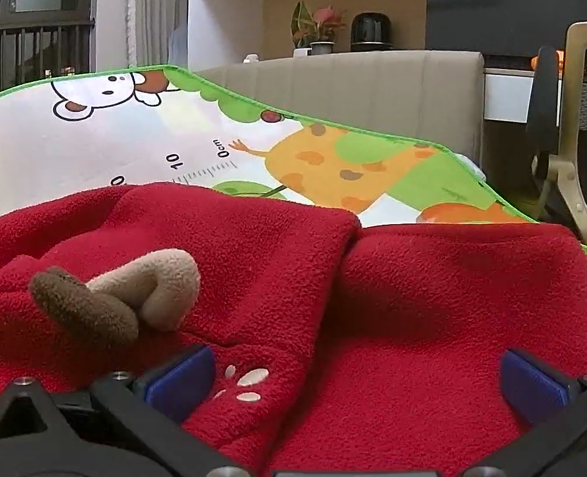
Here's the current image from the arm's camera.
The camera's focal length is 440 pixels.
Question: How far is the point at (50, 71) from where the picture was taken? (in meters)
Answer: 2.270 m

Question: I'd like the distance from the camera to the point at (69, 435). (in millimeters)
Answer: 67 mm

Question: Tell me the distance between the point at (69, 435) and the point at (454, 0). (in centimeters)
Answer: 195.7 cm

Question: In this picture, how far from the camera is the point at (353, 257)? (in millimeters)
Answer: 163 mm

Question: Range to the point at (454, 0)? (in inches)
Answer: 61.6 in

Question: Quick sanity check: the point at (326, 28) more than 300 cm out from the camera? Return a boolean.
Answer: false

